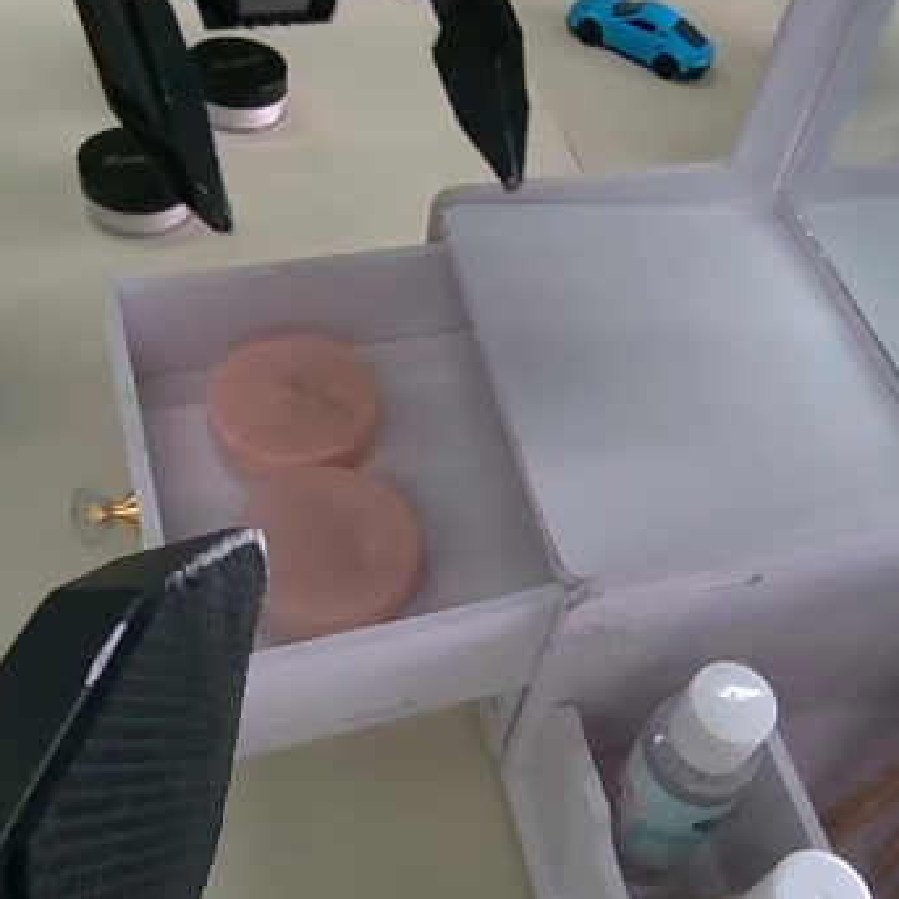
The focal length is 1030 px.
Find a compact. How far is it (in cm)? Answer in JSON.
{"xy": [134, 200], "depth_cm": 46.1}
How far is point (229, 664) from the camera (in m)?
0.093
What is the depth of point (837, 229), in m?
0.368
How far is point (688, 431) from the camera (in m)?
0.302
